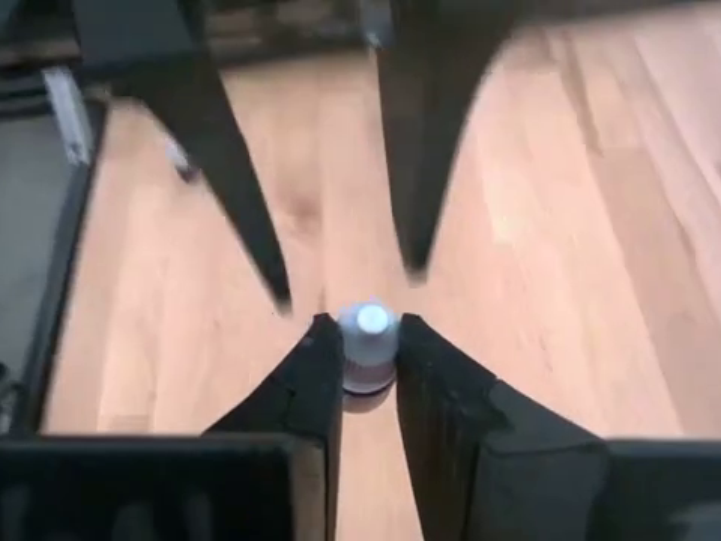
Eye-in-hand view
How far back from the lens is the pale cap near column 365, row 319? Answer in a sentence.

In camera coordinates, the pale cap near column 365, row 319 has a depth of 10.1 centimetres.

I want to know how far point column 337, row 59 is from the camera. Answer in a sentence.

Point column 337, row 59 has a depth from the camera of 52.2 centimetres.

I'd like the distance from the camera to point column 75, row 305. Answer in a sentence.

From where the picture was taken, point column 75, row 305 is about 41.8 centimetres away.

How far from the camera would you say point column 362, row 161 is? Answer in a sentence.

Point column 362, row 161 appears at a camera distance of 45.9 centimetres.

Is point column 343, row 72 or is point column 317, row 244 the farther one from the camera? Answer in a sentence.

Depth comparison of point column 343, row 72 and point column 317, row 244: the farther is point column 343, row 72.

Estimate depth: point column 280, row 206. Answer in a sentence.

From where the picture was taken, point column 280, row 206 is about 44.5 centimetres away.

